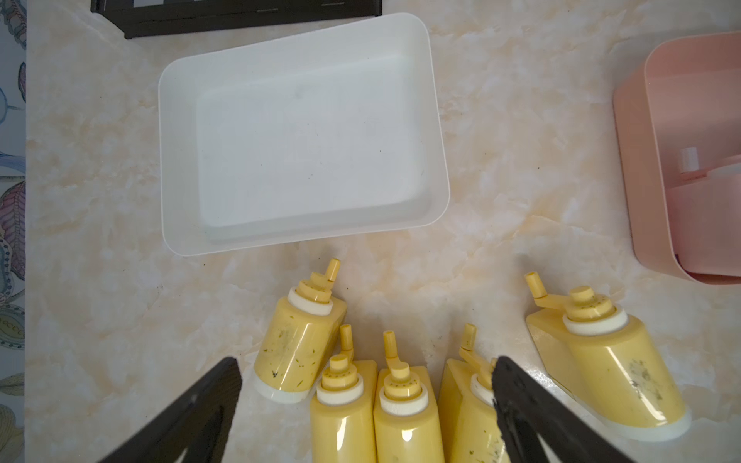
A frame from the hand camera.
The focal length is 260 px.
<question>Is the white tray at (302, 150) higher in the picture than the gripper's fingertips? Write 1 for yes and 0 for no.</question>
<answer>1.</answer>
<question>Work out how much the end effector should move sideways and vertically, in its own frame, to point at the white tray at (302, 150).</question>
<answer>6.9 centimeters to the left, 3.1 centimeters up.</answer>
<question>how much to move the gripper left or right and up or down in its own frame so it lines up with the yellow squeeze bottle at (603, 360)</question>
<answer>14.6 centimeters to the right, 5.4 centimeters down.</answer>
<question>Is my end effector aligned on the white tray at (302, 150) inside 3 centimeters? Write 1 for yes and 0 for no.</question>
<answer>0</answer>
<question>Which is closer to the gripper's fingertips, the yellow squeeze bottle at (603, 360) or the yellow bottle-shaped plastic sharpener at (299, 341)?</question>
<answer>The yellow bottle-shaped plastic sharpener.</answer>
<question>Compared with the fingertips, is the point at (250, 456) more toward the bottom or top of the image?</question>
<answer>Bottom.</answer>
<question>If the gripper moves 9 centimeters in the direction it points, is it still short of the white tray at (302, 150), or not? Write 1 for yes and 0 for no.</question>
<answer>1</answer>
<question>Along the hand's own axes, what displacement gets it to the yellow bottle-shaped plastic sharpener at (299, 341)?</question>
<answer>4.7 centimeters to the left, 6.0 centimeters down, 6.4 centimeters forward.</answer>
